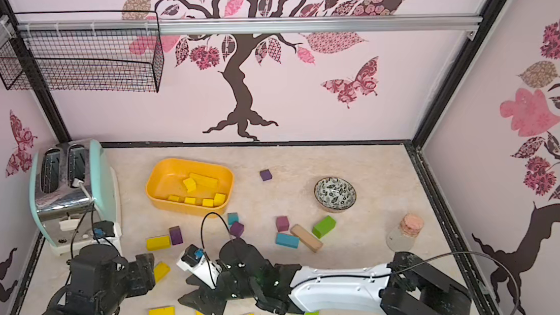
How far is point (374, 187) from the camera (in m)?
1.131
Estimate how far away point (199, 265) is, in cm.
71.3
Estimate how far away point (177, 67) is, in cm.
106.6
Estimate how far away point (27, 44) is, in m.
0.952
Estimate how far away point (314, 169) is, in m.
1.173
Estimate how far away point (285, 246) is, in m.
0.996
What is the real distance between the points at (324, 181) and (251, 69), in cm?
39.1
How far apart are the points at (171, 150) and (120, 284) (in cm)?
65.8
